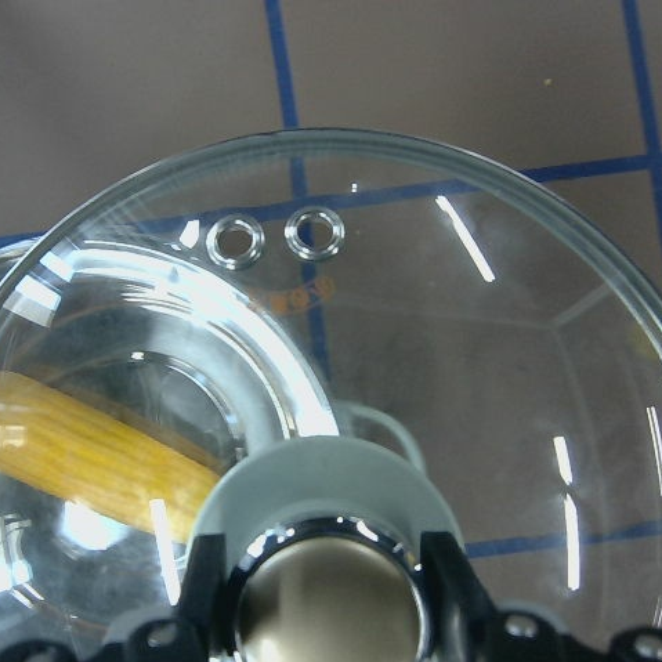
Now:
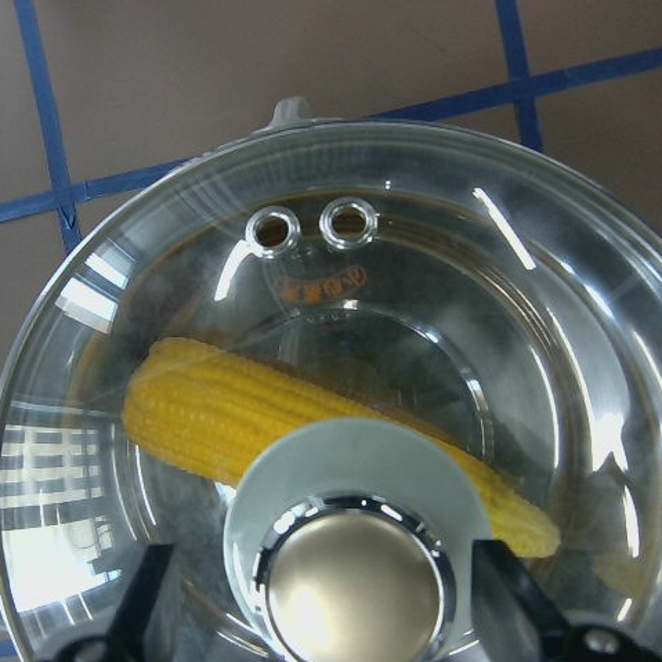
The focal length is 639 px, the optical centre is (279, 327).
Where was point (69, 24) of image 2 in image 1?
out of view
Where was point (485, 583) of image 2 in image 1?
on the gripper
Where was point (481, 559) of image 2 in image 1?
on the gripper
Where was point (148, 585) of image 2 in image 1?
on the gripper
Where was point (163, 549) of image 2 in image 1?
on the gripper
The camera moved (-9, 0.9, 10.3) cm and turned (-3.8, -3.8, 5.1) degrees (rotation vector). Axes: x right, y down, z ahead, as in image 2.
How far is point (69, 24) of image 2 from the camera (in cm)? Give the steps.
Match in image 1: out of view, so can't triangulate
Depth ≈ 33.8 cm
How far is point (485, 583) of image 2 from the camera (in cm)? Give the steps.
Match in image 1: it moves with the camera, so can't triangulate
Depth ≈ 13.9 cm
